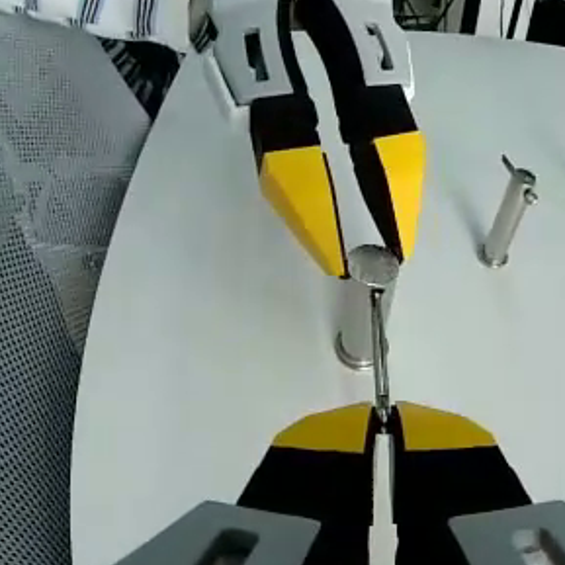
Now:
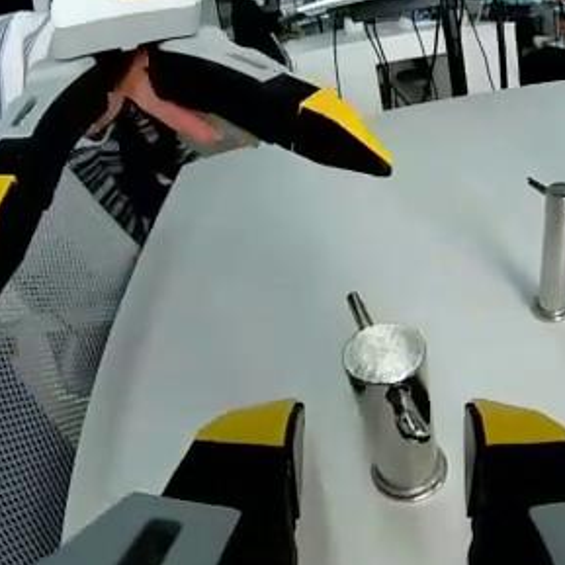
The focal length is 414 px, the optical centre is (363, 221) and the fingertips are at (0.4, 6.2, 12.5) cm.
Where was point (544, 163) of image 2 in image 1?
[520, 127]
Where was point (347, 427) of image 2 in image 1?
[322, 304]
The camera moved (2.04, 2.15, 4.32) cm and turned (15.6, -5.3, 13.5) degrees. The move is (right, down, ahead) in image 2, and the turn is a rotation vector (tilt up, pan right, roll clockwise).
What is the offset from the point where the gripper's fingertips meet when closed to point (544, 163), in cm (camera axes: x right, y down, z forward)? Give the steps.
Match in image 1: (520, 127)
Lens distortion: too large to triangulate
Depth: about 31.8 cm
Right of the camera: about 14.9 cm
Down from the camera: about -4.8 cm
Offset = (right, down, depth) - fingertips = (14.9, -4.8, 31.8) - (0.4, 6.2, 12.5) = (14.5, -11.0, 19.3) cm
Between the fingers? no
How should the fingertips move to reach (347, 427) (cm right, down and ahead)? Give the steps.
Match in image 1: (322, 304)
Lens distortion: noticeable, but triangulation still works here
Corrected for the turn = (322, 304) rotated by (-15.6, 5.3, -13.5) degrees = (395, 434)
Disparity in x = 395 - 347 = 48 px
Pixels from centre = 395 - 363 = 32 px
Depth = (focal length * move right - pixels from centre * move ahead) / disparity = (414 * 2.04 - 32 * 4.32) / 48 = (844.56 - 138.24) / 48 = 706.32 / 48 = 14.7 cm
Right of the camera: about -0.7 cm
Down from the camera: about 8.0 cm
Offset = (right, down, depth) - fingertips = (-0.7, 8.0, 14.7) - (0.4, 6.2, 12.5) = (-1.1, 1.8, 2.2) cm
Between the fingers? no
